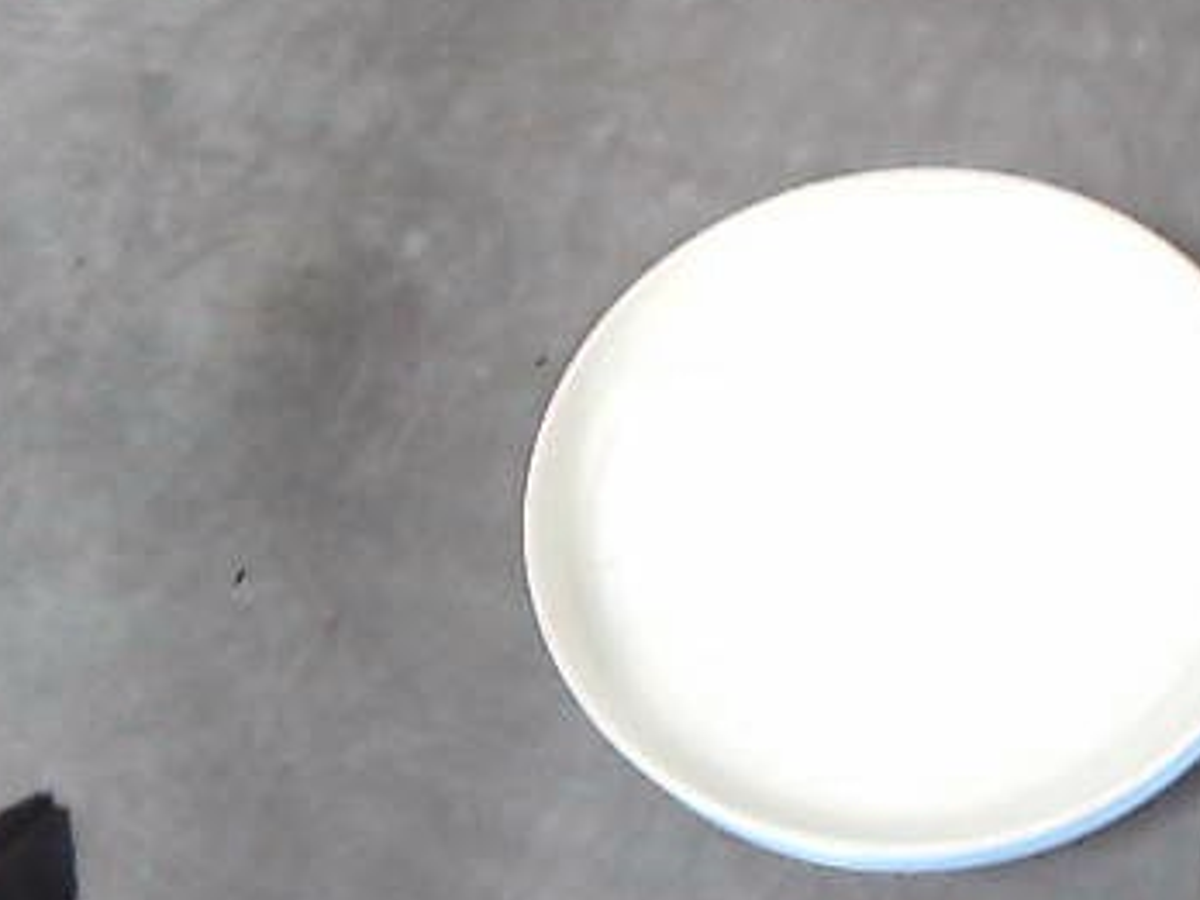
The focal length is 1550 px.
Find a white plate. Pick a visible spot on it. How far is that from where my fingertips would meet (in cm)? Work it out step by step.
Where the fingertips would meet: at (653, 840), depth ≈ 12.3 cm
White plate: at (915, 508), depth ≈ 43.6 cm
Ahead = object depth - fingertip depth = 43.6 - 12.3 = 31.3 cm
Right of the fingertips ≈ 7.6 cm
Down from the fingertips ≈ -1.8 cm
Total distance = √(ahead² + right² + down²) = √(31.3² + 7.6² + (-1.8)²) = 32.3 cm
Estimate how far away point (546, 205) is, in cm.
54.0
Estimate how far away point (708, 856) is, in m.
0.411
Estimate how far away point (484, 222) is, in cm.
54.6
